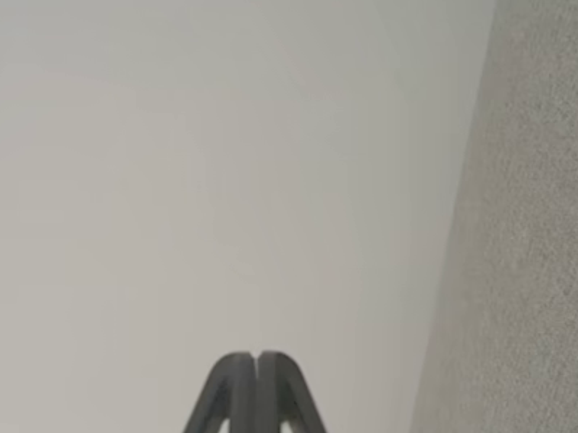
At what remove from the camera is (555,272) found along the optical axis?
0.271 meters

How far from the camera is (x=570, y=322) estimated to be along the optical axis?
10.15 inches

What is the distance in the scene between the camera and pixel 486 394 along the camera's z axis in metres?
0.343

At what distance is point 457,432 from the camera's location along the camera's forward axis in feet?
1.252

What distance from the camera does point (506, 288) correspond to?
32.0 cm

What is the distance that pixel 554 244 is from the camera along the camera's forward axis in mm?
275

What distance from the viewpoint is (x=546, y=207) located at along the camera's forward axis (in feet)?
0.924
